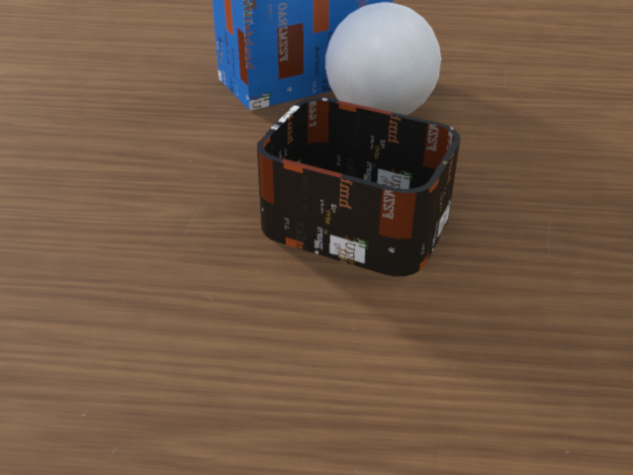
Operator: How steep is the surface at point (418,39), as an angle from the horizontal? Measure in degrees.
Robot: Around 49°
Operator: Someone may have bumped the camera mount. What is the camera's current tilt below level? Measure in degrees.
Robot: Around 38°
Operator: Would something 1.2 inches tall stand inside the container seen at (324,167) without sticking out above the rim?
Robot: Yes
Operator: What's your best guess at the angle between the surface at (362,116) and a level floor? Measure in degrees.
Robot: Around 90°
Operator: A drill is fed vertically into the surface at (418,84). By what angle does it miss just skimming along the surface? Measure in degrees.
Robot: Around 1°
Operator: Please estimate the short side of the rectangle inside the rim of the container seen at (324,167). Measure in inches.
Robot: Around 2.3 inches
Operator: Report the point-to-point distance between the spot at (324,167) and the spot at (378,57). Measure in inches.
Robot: Around 2.6 inches
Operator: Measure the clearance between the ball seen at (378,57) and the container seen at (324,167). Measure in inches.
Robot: Around 1.7 inches
